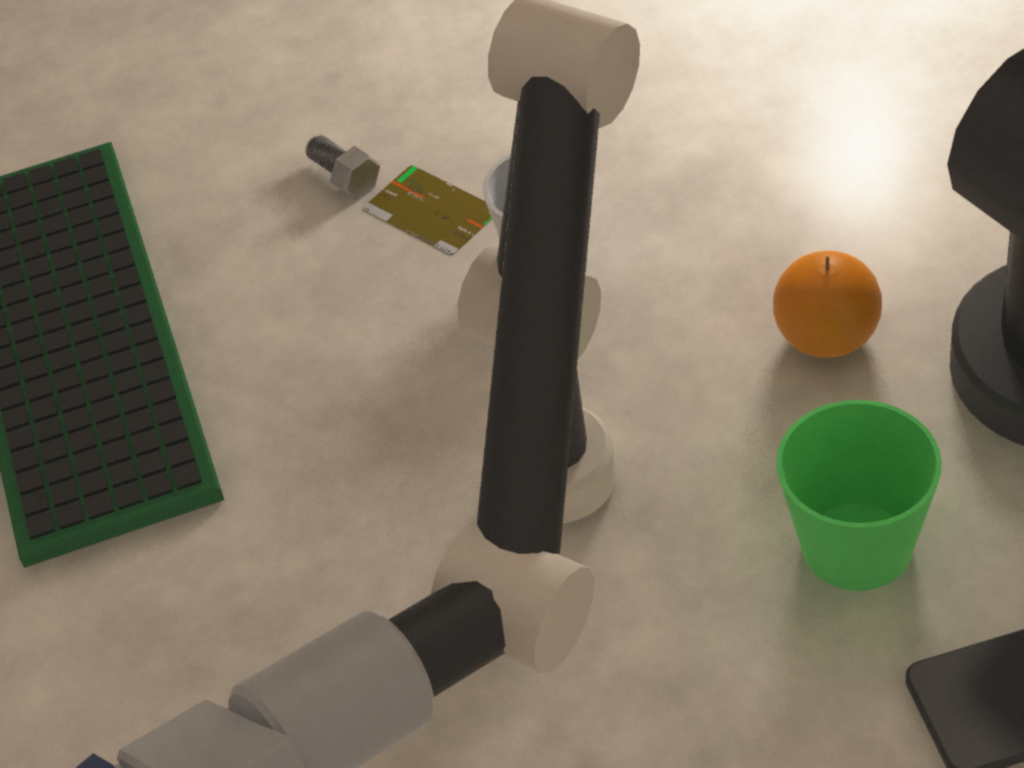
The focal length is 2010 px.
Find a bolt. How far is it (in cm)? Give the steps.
Position in the image: (344, 165)
Endpoints: (308, 141), (374, 185)
Size in pixels = sqrt((374 - 308)^2 + (185 - 141)^2) = 79 px
Real size ≈ 6.0 cm
Depth = focal length * real size / size in pixels = 2010 * 6.0 / 79 = 152.7 cm
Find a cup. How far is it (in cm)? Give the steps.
Position in the image: (858, 485)
Endpoints: (818, 576), (881, 403)
Size in pixels = sqrt((881 - 818)^2 + (576 - 403)^2) = 184 px
Real size ≈ 10.6 cm
Depth = focal length * real size / size in pixels = 2010 * 10.6 / 184 = 115.8 cm
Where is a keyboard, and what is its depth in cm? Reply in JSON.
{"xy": [88, 366], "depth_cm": 133.3}
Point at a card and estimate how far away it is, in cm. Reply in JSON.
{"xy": [430, 209], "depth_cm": 141.7}
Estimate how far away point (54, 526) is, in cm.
125.0
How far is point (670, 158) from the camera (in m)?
1.424
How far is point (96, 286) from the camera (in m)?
1.382
